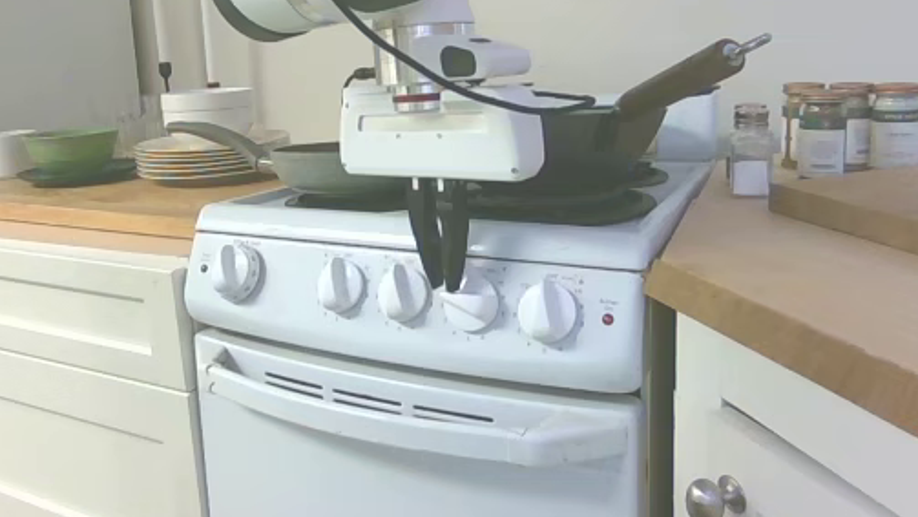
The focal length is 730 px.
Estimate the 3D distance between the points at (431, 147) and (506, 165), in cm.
7.5
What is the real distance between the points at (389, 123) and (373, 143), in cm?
2.6
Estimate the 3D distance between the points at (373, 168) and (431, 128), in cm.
8.0
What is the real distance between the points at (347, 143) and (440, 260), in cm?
13.8
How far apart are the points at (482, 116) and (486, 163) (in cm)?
3.7
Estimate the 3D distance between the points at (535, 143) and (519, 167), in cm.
2.6
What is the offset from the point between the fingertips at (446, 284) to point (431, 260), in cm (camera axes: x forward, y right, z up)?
-0.8, -1.3, 2.2
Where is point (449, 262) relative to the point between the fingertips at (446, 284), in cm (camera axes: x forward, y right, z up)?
-1.6, 0.3, 2.1
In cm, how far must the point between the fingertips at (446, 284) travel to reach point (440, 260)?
2.8
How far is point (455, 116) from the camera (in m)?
0.58
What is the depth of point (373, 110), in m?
0.64
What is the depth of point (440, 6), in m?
0.57
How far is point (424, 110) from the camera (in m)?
0.60
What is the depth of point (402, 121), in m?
0.62
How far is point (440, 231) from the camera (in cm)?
61.2
